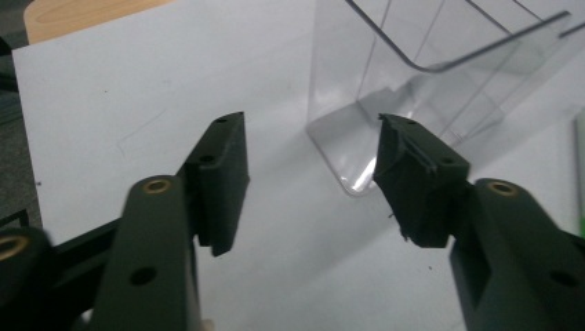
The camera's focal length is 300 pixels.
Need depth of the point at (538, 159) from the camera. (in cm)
About 18.5 centimeters

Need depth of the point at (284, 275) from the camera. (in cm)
About 15.3 centimeters

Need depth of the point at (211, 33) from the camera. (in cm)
About 23.3 centimeters

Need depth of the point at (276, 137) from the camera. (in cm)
About 19.1 centimeters

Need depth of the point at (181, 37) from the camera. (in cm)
About 23.0 centimeters

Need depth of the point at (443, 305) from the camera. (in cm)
About 14.7 centimeters

